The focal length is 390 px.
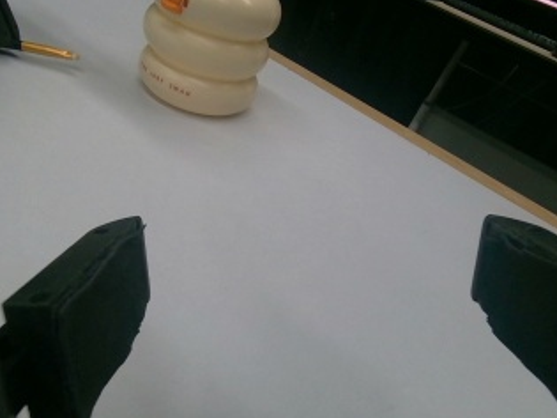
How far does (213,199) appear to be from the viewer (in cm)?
24.6

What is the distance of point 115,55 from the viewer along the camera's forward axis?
1.172 ft

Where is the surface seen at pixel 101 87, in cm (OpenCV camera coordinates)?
(-14.2, -9.7, 30.5)

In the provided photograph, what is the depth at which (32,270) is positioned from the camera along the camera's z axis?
168mm

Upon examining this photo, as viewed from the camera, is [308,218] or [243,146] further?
[243,146]

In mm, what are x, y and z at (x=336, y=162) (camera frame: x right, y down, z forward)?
(52, -42, 343)

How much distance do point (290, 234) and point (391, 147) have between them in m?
0.21

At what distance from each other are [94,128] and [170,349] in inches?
6.74

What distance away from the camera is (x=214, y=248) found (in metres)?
0.21

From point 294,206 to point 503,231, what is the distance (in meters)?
0.19

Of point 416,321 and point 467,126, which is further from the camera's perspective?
point 467,126

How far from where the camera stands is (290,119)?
1.245ft

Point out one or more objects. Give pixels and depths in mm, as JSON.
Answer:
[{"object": "holder", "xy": [204, 57], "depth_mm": 286}]

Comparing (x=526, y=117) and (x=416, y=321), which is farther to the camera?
(x=526, y=117)

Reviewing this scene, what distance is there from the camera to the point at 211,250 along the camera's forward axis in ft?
0.70

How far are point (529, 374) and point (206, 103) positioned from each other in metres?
0.29

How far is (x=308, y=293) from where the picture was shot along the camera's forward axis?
21.4 cm

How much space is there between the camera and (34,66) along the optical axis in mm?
295
